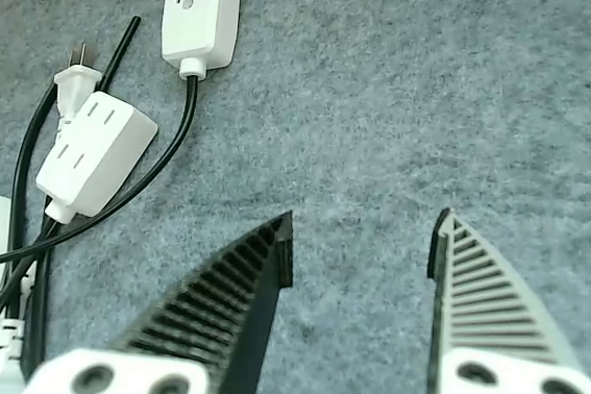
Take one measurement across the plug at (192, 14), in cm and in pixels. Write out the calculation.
Actual span: about 3.2 cm
Opposite edges: (163, 13), (237, 18)
Span in pixels = sqrt((237 - 163)^2 + (18 - 13)^2) = 74 px
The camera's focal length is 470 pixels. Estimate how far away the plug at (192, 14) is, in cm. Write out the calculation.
Depth = focal length * actual span / span in pixels = 470 * 3.2 / 74 = 20.3 cm
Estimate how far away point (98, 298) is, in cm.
18.3
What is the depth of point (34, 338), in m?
0.182
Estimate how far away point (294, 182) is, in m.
0.174
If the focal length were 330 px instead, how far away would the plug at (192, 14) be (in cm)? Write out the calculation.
Depth = focal length * actual span / span in pixels = 330 * 3.2 / 74 = 14.3 cm
